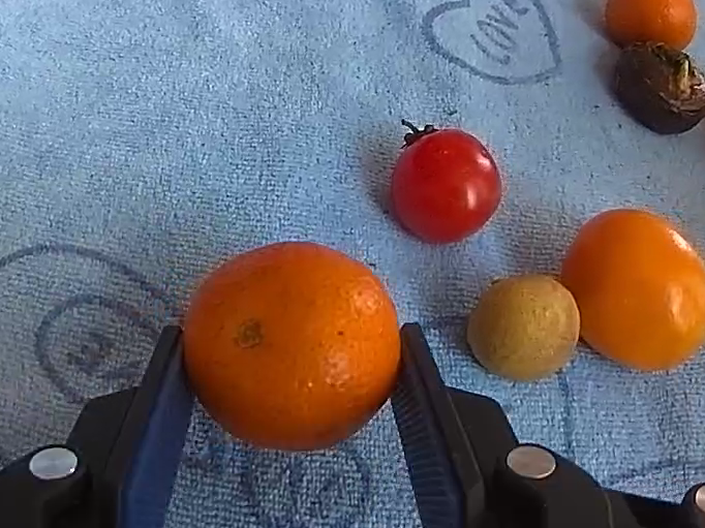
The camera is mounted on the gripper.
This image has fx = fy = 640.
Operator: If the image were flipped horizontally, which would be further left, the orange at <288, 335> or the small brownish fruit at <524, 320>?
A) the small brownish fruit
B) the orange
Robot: A) the small brownish fruit
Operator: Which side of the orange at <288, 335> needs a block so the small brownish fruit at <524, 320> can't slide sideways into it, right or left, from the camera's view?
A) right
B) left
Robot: A) right
